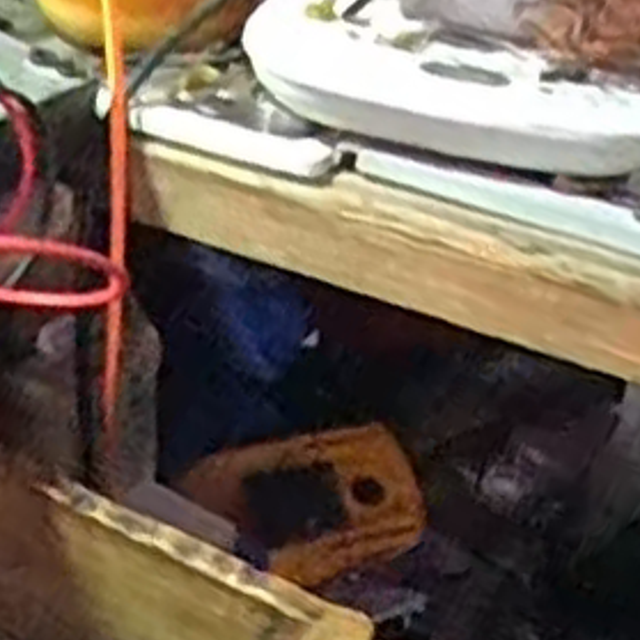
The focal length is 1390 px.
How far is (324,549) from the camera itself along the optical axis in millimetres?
836

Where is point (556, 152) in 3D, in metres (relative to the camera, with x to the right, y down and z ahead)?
(0.081, -0.058, 0.492)

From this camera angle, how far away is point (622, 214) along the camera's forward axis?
49.0 cm

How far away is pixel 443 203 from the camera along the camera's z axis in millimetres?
502

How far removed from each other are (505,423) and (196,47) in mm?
394

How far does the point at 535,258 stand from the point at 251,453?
397 mm

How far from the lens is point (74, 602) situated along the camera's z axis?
0.512 meters

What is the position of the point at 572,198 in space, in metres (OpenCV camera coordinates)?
(0.087, -0.042, 0.494)

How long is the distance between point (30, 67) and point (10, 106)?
5.2 cm

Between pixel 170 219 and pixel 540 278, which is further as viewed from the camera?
pixel 170 219

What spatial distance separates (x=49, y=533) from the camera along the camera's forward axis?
49.9 cm

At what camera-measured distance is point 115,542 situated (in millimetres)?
481

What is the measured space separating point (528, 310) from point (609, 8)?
4.50 inches

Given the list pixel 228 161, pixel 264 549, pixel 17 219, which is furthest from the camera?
pixel 264 549

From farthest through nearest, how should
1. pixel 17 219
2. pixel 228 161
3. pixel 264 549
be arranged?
1. pixel 264 549
2. pixel 228 161
3. pixel 17 219

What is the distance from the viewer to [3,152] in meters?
0.463

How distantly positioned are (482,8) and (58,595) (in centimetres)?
27.1

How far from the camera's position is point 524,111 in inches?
19.59

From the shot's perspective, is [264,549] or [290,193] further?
[264,549]

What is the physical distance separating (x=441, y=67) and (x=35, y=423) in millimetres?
224

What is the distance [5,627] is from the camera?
0.533 meters

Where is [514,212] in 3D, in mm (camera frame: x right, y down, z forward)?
(68, -38, 496)

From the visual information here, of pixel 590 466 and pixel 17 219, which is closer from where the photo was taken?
pixel 17 219
